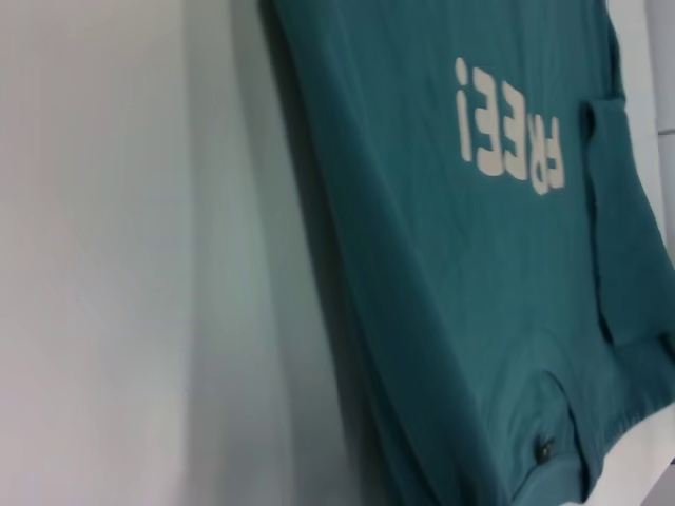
[INFO] more distant of the spot at pixel 210,239 / the spot at pixel 633,117: the spot at pixel 633,117
[INFO] depth to the spot at pixel 172,368: 0.224 metres
[INFO] distance the spot at pixel 647,188 to the spot at pixel 662,459: 0.298 metres
[INFO] depth at the spot at pixel 647,188: 0.743 metres
[INFO] further back: the spot at pixel 632,118 or the spot at pixel 190,226: the spot at pixel 632,118
[INFO] the spot at pixel 210,239 → the spot at pixel 190,226 length: 0.010 metres
